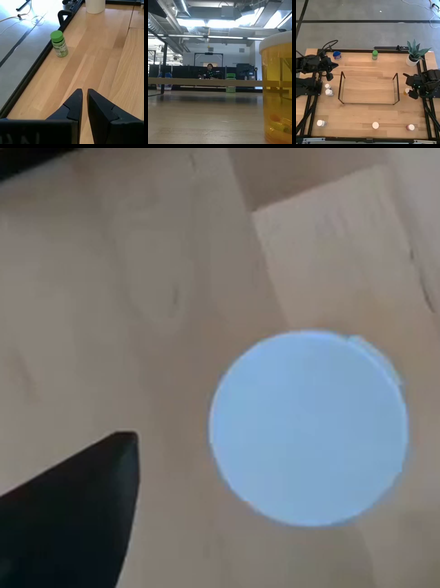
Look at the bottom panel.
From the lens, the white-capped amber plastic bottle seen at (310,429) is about 13.5 cm away.
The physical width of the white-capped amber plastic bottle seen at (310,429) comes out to 4.5 cm.
